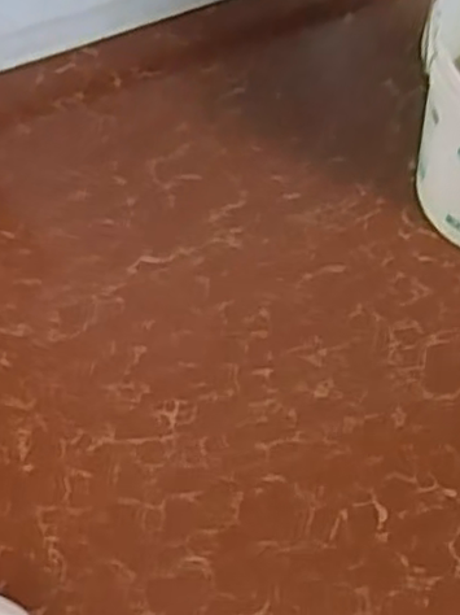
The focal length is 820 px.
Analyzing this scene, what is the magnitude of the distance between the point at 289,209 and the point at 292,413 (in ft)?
0.902

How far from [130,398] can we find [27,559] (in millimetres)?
206

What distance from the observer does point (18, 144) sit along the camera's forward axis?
1.145m

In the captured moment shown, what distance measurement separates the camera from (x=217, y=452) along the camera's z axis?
0.912 m

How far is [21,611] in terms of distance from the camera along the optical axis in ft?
2.747

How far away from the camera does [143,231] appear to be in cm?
105.4

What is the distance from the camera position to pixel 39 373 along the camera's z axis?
97.8 cm

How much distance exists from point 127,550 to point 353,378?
315 mm

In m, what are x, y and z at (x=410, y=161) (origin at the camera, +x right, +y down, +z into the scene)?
(0.233, -0.187, 1.064)

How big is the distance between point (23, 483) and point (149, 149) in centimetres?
46.5

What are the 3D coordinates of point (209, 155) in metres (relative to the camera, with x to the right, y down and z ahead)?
(-0.026, -0.198, 1.097)

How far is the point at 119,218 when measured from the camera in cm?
106.1

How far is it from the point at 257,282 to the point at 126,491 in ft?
0.969

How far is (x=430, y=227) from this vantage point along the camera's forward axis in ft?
3.341

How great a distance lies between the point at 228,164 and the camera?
3.566 ft

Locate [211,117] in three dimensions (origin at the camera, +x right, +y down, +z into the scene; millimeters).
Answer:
(-23, -254, 1126)

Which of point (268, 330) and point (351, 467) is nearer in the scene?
point (351, 467)

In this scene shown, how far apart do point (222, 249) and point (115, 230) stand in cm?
13.8

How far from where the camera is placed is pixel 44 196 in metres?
1.088
